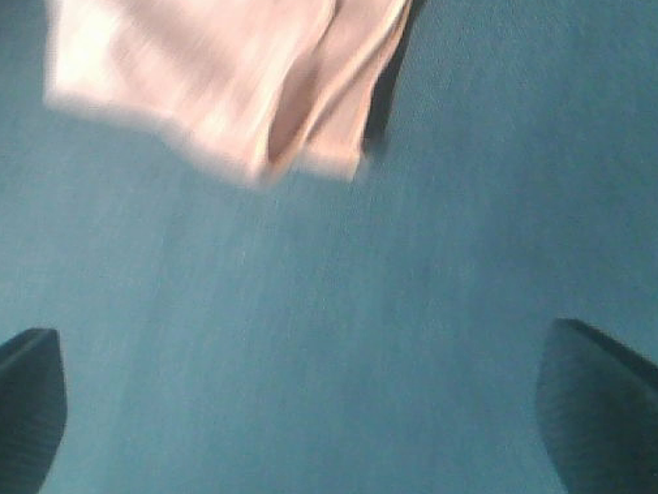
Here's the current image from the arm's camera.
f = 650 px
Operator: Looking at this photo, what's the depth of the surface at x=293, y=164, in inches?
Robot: 13 in
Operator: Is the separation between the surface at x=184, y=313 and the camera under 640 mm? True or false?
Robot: True
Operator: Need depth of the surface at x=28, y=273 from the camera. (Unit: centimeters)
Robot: 40 cm
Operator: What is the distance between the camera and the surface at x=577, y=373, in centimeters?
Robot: 11 cm
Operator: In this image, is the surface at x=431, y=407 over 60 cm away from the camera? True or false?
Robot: False
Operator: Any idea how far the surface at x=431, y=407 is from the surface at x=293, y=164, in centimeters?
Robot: 14 cm
